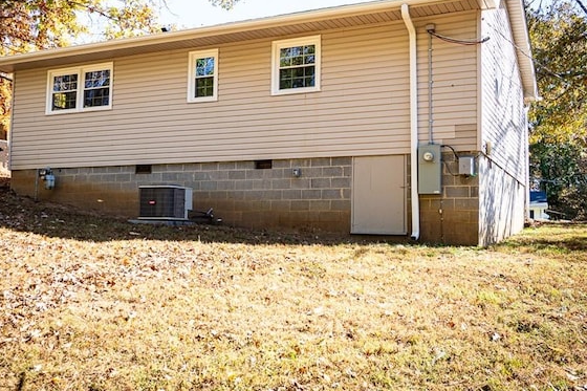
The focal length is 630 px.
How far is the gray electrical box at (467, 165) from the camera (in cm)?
925.8
